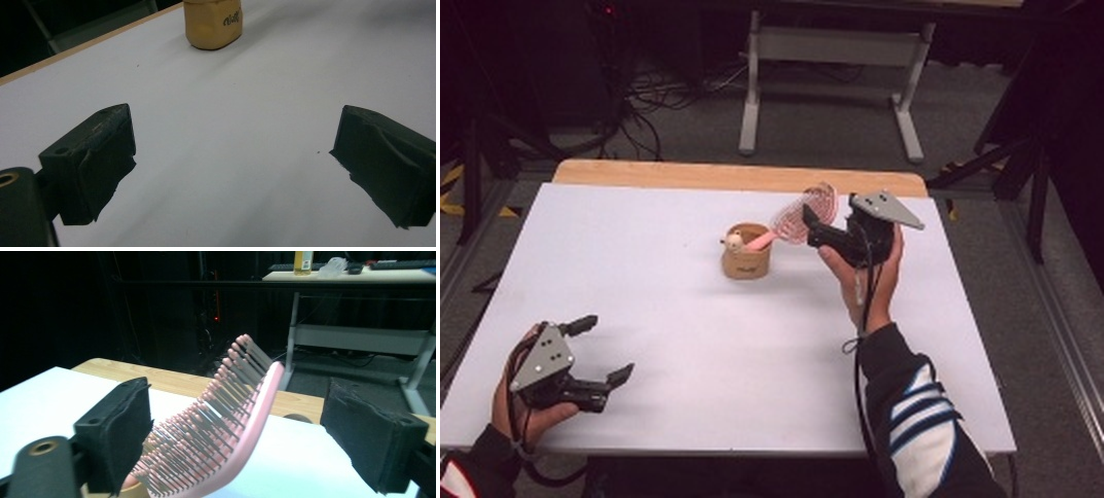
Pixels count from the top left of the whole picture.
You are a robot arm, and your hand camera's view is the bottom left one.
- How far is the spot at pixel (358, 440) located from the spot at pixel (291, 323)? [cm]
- That's roughly 155.0 centimeters.
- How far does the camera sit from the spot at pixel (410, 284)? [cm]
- The depth is 77.5 centimeters.
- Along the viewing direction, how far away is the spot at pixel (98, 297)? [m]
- Roughly 1.301 meters.
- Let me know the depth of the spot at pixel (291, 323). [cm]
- Estimated at 151.3 centimeters.
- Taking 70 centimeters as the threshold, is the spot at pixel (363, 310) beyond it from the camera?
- yes
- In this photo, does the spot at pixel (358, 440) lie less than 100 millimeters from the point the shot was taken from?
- yes
